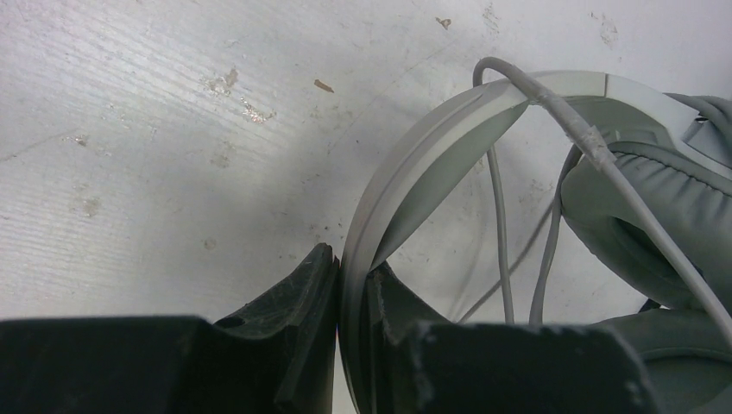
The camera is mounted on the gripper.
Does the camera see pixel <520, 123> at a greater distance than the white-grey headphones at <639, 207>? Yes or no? yes
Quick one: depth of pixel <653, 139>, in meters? 0.137 m
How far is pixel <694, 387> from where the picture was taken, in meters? 0.135 m
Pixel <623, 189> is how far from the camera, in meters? 0.135 m
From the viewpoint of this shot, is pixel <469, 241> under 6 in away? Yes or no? no
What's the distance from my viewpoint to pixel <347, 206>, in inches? 9.3 in
